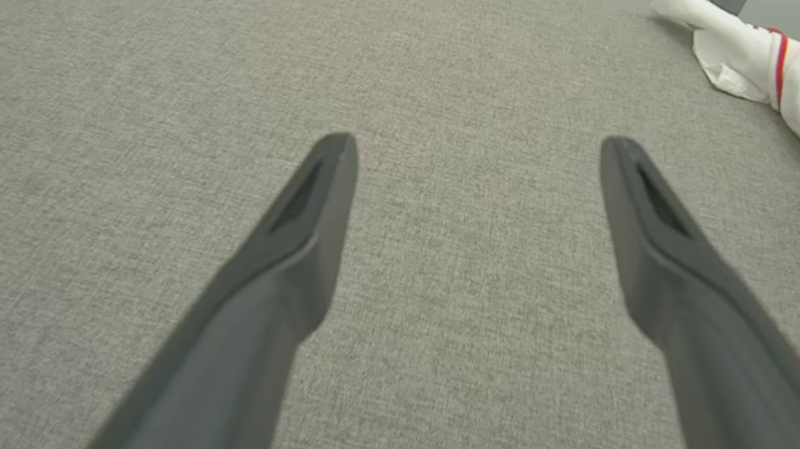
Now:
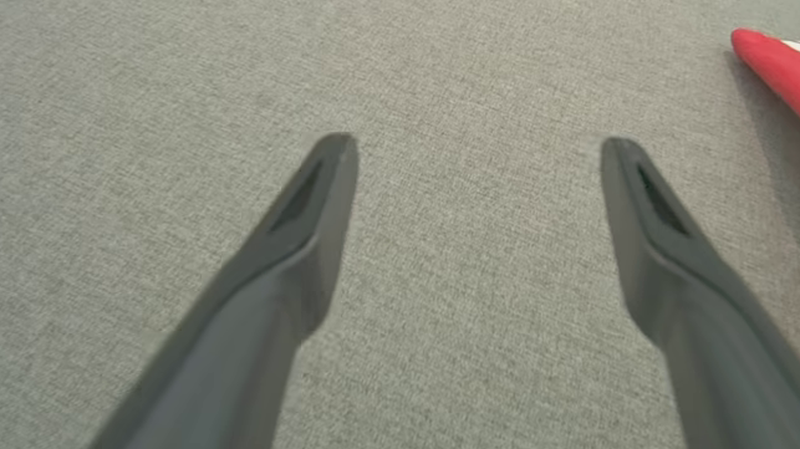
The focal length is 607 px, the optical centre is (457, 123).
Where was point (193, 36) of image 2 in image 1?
out of view
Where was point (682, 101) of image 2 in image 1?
[511, 133]
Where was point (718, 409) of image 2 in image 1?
on the gripper
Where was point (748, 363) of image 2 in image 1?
on the gripper
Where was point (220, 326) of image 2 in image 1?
on the gripper
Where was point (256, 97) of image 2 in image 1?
[21, 186]
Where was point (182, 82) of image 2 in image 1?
out of view
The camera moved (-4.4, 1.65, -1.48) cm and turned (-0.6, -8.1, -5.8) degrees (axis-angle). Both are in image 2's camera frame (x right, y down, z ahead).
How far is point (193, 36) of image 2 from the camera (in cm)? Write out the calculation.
In image 1: out of view, so can't triangulate
Depth: about 27.2 cm
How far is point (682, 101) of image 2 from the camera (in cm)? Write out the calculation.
In image 1: (511, 133)
Lens distortion: small
Corrected for the turn = (511, 133) rotated by (0.6, 8.1, 5.8) degrees = (598, 137)
Parallax in x = 598 - 682 = -84 px
Pixels from centre = 598 - 457 = 141 px
Depth = (focal length * move right - pixels from centre * move ahead) / parallax = (607 * (-4.4) - 141 * (-1.48)) / (-84) = (-2670.8 - (-208.68)) / (-84) = -2462.12 / (-84) = 29.3 cm
